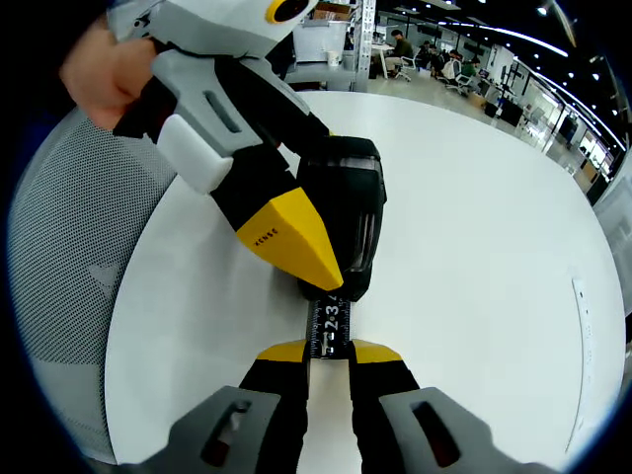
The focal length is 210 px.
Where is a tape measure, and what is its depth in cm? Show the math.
Location: (330, 311)
Opposite edges: (308, 326), (349, 328)
Size in the image = sqrt((349 - 308)^2 + (328 - 326)^2) = 41 px
Physical size ≈ 2.3 cm
Distance = focal length * physical size / size in the image = 210 * 2.3 / 41 = 11.8 cm
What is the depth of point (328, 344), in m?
0.11
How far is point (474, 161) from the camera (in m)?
0.24
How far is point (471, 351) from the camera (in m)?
0.11
